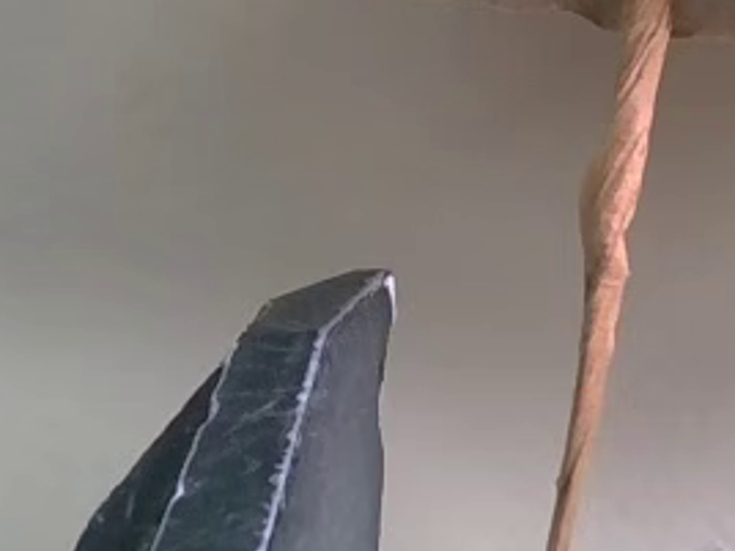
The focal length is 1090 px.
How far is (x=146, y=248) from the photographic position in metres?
0.14

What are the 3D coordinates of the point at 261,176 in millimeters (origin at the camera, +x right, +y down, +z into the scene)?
(-13, -12, 140)

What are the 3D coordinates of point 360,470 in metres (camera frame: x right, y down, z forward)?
(0.000, 0.014, 0.081)

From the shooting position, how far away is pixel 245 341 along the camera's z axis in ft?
0.26

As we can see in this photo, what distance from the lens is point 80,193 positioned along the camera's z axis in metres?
0.15

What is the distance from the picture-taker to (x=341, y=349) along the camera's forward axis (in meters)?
0.08

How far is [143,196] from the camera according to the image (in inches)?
5.77

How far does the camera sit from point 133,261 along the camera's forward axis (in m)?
0.14

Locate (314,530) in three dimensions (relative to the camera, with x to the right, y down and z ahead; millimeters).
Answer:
(-3, 16, 70)

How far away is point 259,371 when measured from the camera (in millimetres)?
75

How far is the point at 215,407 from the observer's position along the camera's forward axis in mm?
72

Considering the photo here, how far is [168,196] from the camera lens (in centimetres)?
14.5
